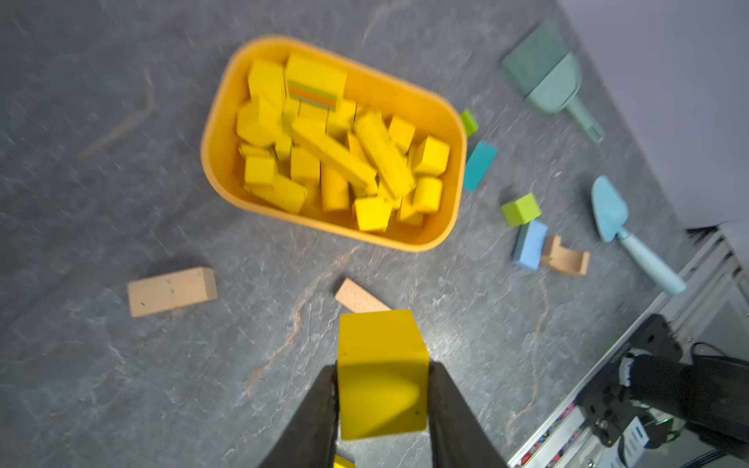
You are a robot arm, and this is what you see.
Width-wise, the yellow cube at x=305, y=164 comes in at 0.030m.
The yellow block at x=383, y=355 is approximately 0.028m in width.
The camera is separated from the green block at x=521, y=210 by 0.334m.
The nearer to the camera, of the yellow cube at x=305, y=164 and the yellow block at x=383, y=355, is the yellow block.
